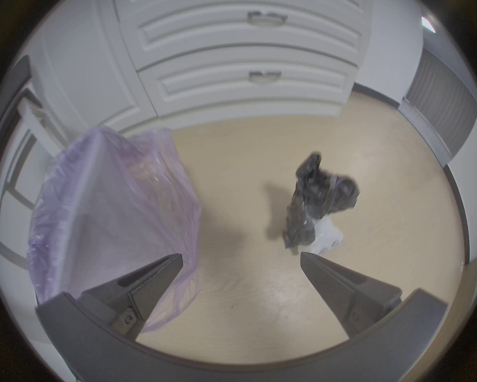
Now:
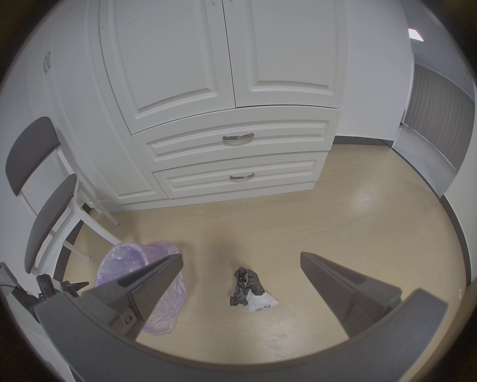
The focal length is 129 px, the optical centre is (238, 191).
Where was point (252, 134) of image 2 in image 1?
[285, 17]
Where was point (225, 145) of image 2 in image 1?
[249, 25]
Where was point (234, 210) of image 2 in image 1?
[250, 125]
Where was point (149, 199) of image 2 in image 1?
[130, 124]
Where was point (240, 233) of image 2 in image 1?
[265, 149]
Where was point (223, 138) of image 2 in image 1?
[248, 14]
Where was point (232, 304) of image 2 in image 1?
[287, 244]
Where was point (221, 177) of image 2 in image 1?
[237, 74]
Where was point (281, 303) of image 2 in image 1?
[342, 240]
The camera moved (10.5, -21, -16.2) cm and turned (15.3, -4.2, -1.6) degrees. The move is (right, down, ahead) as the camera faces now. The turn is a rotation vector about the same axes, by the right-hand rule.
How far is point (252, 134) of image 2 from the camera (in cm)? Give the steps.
In image 1: (285, 17)
Lens distortion: too large to triangulate
Depth ≈ 42.1 cm
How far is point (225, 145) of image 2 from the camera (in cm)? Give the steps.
In image 1: (249, 25)
Lens distortion: too large to triangulate
Depth ≈ 45.6 cm
